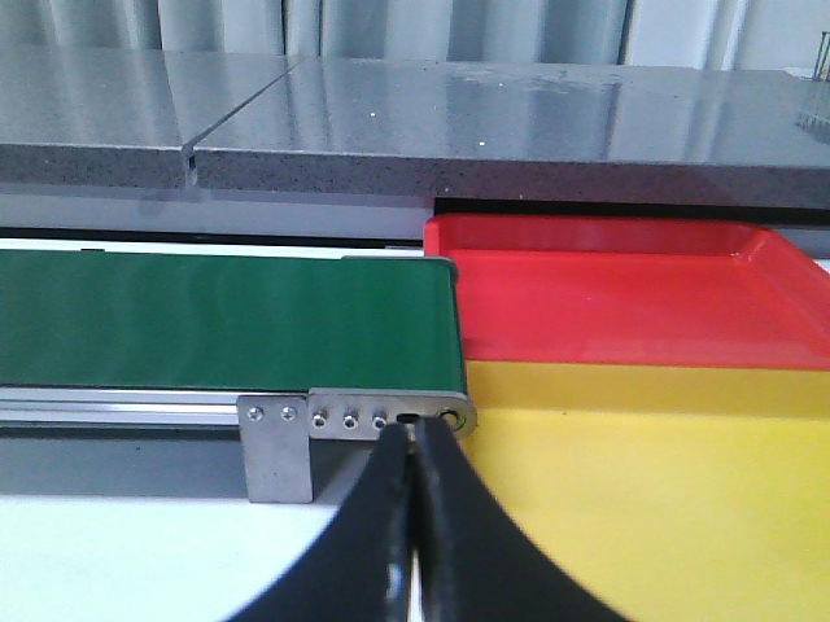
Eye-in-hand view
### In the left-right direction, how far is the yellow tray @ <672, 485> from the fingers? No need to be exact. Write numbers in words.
fourteen centimetres to the right

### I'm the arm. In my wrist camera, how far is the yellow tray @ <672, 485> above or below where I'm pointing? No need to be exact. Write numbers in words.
fifteen centimetres down

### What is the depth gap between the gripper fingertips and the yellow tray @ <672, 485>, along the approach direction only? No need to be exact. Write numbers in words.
nineteen centimetres

